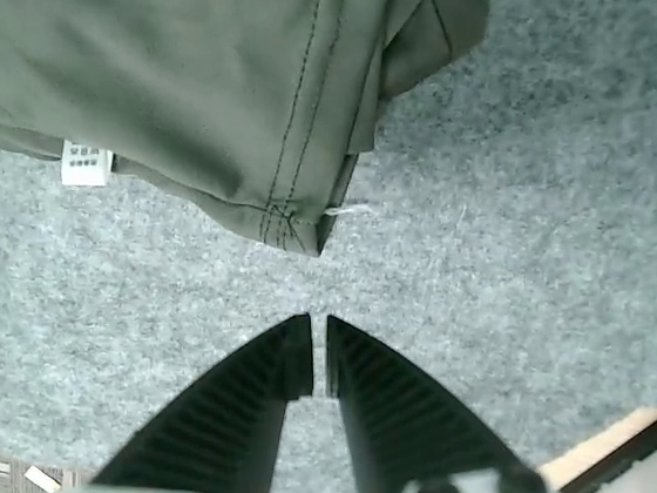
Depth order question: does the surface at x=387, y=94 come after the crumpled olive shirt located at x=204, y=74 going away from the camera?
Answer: Yes.
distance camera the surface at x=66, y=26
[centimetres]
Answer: It's 12.4 cm away.
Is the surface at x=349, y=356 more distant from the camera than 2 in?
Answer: Yes.
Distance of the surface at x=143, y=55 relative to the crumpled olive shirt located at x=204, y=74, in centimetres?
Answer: Straight line: 1.5 cm.
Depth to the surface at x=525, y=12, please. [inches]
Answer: Maybe 6.2 in.
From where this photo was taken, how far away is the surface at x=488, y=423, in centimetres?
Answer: Maybe 21.2 cm.
